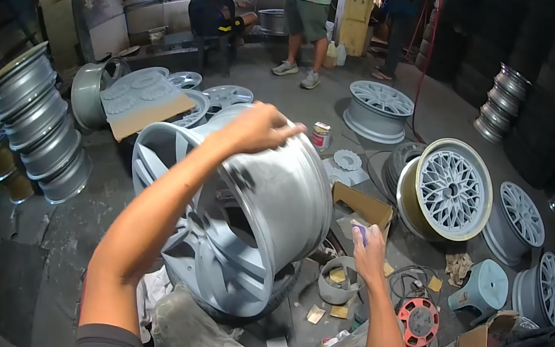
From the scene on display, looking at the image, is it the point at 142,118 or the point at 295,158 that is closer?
the point at 295,158

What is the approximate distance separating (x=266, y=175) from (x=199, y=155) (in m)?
0.220

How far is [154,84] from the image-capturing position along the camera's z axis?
120.9cm

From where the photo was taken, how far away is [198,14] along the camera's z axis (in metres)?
1.664

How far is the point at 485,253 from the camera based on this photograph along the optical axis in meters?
0.942

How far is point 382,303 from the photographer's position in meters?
0.405

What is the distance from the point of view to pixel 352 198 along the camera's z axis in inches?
42.41

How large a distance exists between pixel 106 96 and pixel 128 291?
1.353 metres

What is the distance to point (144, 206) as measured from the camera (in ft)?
0.822

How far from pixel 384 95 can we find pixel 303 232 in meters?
1.453

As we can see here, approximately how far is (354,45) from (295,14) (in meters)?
1.051

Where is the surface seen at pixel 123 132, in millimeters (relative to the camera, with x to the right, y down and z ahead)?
(-646, -183, 885)

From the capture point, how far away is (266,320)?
0.780m

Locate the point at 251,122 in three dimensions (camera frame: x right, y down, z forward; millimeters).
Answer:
(-36, -73, 346)

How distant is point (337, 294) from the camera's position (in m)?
0.781

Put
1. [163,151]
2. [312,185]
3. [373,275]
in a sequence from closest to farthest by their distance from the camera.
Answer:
[373,275]
[163,151]
[312,185]

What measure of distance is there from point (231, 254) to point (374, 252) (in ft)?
0.993

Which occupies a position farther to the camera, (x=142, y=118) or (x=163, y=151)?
(x=142, y=118)

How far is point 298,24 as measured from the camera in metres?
1.985

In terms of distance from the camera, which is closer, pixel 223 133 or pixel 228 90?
pixel 223 133

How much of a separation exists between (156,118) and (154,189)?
33.07 inches

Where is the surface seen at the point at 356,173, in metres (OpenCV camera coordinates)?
(0.444, -0.003, 1.346)

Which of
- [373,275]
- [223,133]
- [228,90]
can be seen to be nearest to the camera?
[223,133]
